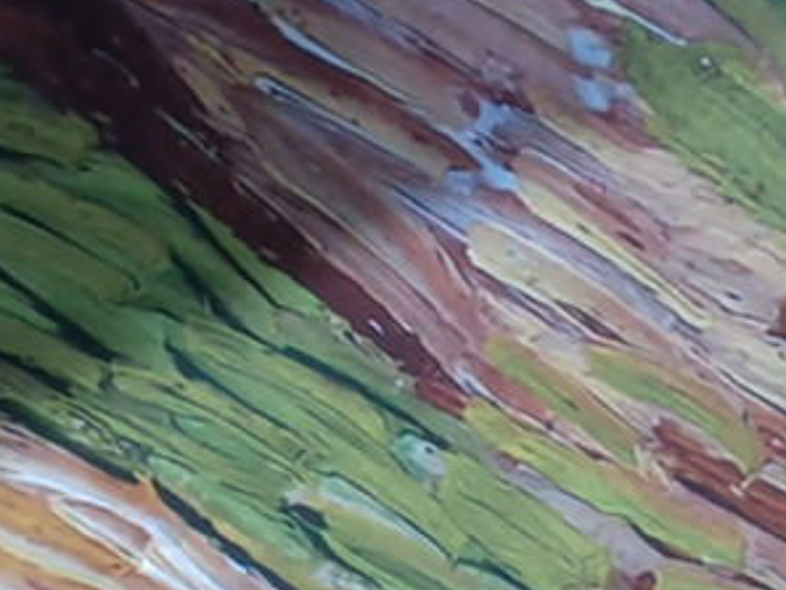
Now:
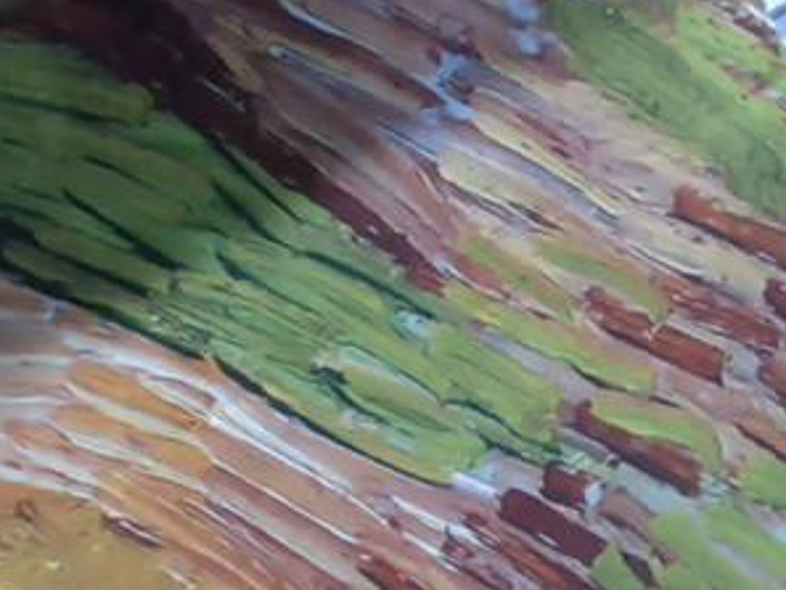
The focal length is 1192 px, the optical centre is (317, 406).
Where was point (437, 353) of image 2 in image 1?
[451, 495]
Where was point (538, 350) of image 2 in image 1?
[587, 501]
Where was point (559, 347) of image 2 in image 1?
[616, 499]
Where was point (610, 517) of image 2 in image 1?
out of view
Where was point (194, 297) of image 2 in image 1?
[132, 399]
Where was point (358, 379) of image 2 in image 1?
[342, 523]
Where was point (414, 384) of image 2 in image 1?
[416, 535]
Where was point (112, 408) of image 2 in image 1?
[11, 541]
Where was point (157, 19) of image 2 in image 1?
[109, 35]
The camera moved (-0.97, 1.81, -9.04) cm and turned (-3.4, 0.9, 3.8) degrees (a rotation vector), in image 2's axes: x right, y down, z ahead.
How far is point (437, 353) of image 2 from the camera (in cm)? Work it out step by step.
Match in image 1: (451, 495)
Lens distortion: small
Without the rotation = (451, 495) rotated by (3.4, -0.9, -3.8) degrees = (435, 416)
Disparity in y = 416 - 353 = 63 px
Pixels from centre = 416 - 406 = 10 px
Depth = (focal length * move down - pixels from centre * move ahead) / disparity = (1192 * 1.81 - 10 * (-9.04)) / 63 = (2157.52 - (-90.4)) / 63 = 2247.92 / 63 = 35.7 cm
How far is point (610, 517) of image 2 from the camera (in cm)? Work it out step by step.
Match in image 1: out of view, so can't triangulate
Depth ≈ 36.6 cm
